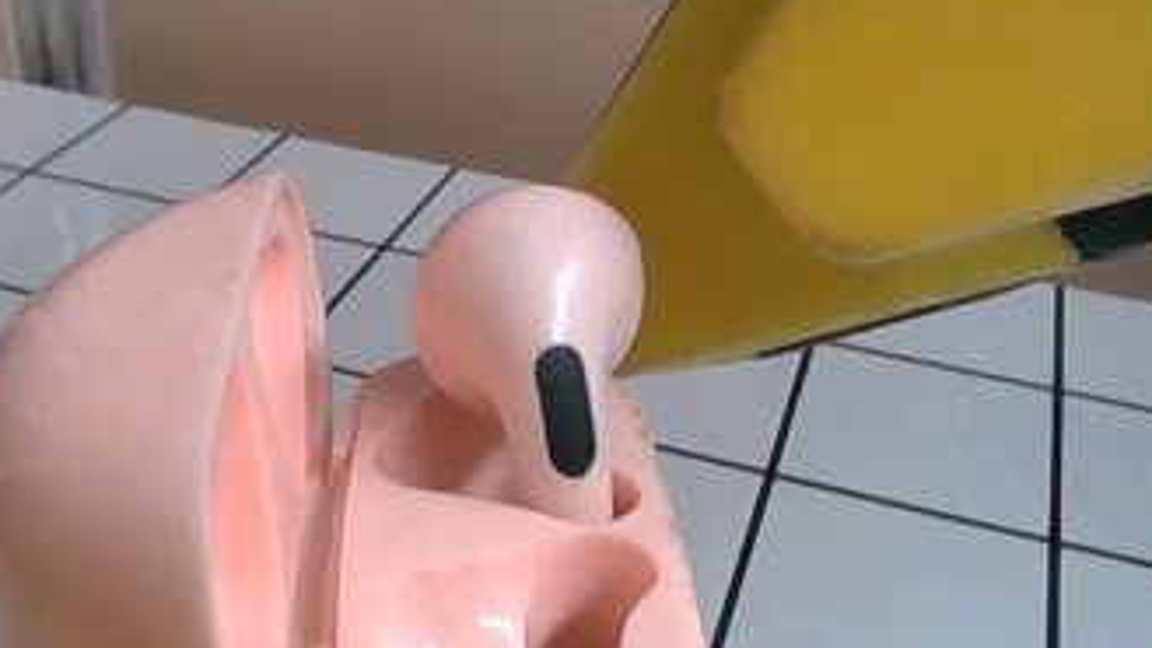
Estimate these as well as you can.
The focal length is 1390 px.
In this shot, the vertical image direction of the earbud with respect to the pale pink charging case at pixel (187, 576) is up.
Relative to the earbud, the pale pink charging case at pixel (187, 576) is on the left in the image.
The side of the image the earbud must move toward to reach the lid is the left.
